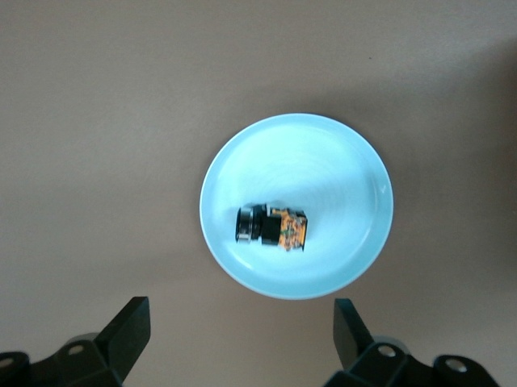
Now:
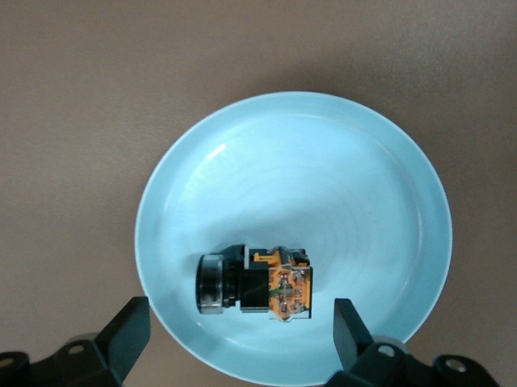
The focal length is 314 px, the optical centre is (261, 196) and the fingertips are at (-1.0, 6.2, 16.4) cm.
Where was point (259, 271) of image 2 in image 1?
[275, 218]
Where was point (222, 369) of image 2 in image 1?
[246, 280]
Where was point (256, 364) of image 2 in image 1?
[267, 281]
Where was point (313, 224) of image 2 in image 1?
[310, 195]
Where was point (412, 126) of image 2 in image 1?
[376, 140]
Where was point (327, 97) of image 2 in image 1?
[326, 119]
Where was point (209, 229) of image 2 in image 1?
[244, 192]
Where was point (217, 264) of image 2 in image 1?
[250, 213]
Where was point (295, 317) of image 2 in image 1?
[294, 250]
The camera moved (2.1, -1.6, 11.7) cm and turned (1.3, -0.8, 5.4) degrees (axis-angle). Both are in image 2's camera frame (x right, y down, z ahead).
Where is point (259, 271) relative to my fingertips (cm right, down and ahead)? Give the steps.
Same point in image 1: (275, 218)
Lens distortion: small
Corrected for the turn = (275, 218) rotated by (-1.3, 0.8, -5.4) degrees = (282, 224)
Disparity in y = 224 − 271 = -47 px
Pixels from centre = 224 − 196 = 28 px
Depth = (focal length × move down − pixels from centre × move ahead) ÷ disparity = (314 × (-1.6) − 28 × 11.7) ÷ (-47) = (-502.4 − 327.6) ÷ (-47) = -830 ÷ (-47) = 17.7 cm
Right of the camera = (x − centre x) × depth ÷ focal length = (259 − 261) × 17.7 ÷ 314 = -0.1 cm
Down from the camera = (y − centre y) × depth ÷ focal length = (271 − 196) × 17.7 ÷ 314 = 4.2 cm
Offset = (right, down, depth) − fingertips = (-0.1, 4.2, 17.7) − (-1.0, 6.2, 16.4) = (0.9, -2.0, 1.3) cm
Would closing now pinch that exact spot? no
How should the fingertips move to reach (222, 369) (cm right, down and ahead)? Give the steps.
Same point in image 1: (246, 280)
Lens distortion: small
Corrected for the turn = (246, 280) rotated by (-1.3, 0.8, -5.4) degrees = (259, 288)
Disparity in y = 288 − 369 = -81 px
Pixels from centre = 288 − 196 = 92 px
Depth = (focal length × move down − pixels from centre × move ahead) ÷ disparity = (314 × (-1.6) − 92 × 11.7) ÷ (-81) = (-502.4 − 1076.4) ÷ (-81) = -1578.8 ÷ (-81) = 19.5 cm
Right of the camera = (x − centre x) × depth ÷ focal length = (222 − 261) × 19.5 ÷ 314 = -2.4 cm
Down from the camera = (y − centre y) × depth ÷ focal length = (369 − 196) × 19.5 ÷ 314 = 10.7 cm
Offset = (right, down, depth) − fingertips = (-2.4, 10.7, 19.5) − (-1.0, 6.2, 16.4) = (-1.4, 4.5, 3.1) cm
Would closing now pinch that exact spot? no
